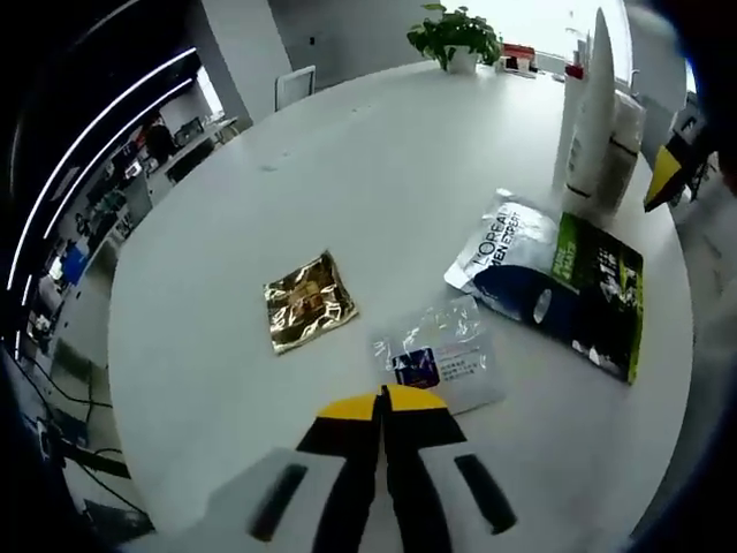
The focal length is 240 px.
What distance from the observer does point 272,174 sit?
32.6cm

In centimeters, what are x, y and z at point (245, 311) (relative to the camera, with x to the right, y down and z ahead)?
(-10.4, 2.9, 17.8)

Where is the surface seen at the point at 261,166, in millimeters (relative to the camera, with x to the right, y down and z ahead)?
(-196, -192, 365)

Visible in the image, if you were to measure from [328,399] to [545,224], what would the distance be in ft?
0.66

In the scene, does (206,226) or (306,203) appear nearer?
(306,203)

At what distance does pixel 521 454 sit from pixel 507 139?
0.34 meters

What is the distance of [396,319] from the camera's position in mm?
146

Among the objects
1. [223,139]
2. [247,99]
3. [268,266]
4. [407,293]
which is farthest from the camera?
[223,139]

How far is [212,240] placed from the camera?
0.26 metres

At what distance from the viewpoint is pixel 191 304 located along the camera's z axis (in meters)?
0.20

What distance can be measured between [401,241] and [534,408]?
5.75 inches

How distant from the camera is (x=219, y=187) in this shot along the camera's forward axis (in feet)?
1.25

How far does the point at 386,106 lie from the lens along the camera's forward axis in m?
0.42

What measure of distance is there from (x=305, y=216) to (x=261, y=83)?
2.73 meters

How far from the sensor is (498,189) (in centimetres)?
19.2

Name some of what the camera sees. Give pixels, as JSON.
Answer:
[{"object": "clear sachet", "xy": [440, 358]}]

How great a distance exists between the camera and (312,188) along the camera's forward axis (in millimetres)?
263

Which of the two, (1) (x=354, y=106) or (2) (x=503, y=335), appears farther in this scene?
(1) (x=354, y=106)
